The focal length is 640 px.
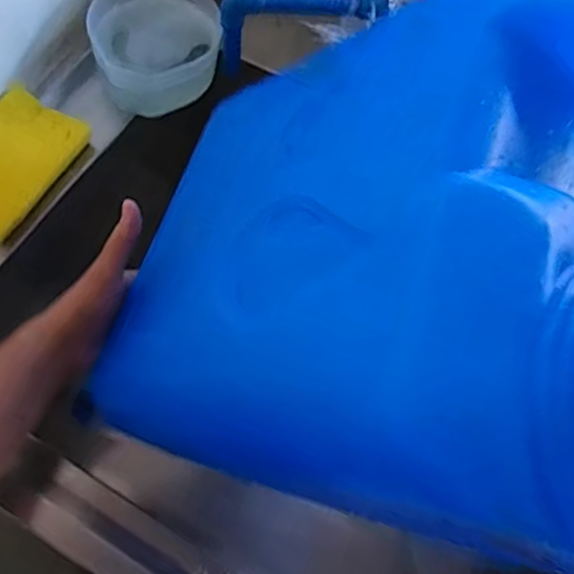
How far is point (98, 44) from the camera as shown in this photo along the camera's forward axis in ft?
2.14

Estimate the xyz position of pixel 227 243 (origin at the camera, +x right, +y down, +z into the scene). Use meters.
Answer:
(-0.041, -0.031, 0.429)

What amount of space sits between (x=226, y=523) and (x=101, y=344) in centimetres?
49.6

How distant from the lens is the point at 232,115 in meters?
0.53

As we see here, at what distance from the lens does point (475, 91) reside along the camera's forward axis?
33.1 cm

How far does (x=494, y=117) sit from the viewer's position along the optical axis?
32.6 centimetres

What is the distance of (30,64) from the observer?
0.66 metres

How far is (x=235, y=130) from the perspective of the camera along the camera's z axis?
51.1 cm

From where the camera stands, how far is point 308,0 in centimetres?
61.7

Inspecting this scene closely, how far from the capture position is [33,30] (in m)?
0.62

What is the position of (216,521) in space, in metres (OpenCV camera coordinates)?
(-0.101, 0.317, 0.926)

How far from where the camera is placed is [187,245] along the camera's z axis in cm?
47.7

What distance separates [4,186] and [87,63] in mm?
201

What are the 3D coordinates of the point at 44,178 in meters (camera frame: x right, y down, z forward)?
(-0.239, -0.108, 0.608)
